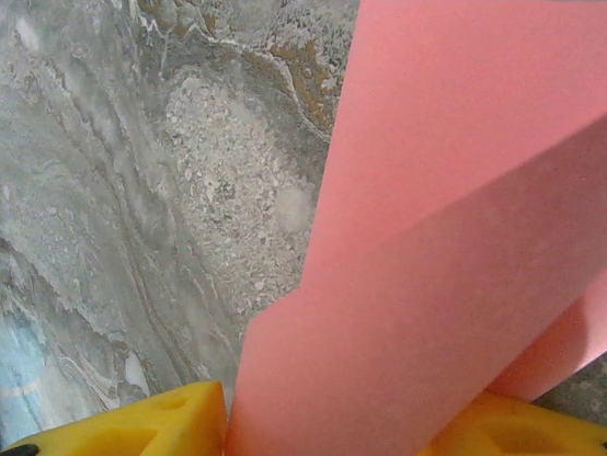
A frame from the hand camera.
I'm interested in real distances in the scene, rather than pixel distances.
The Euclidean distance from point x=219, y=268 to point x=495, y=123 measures 0.09m.
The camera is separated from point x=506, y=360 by 0.06m.
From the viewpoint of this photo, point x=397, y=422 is 0.07m away.
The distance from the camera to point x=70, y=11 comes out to 0.19m.
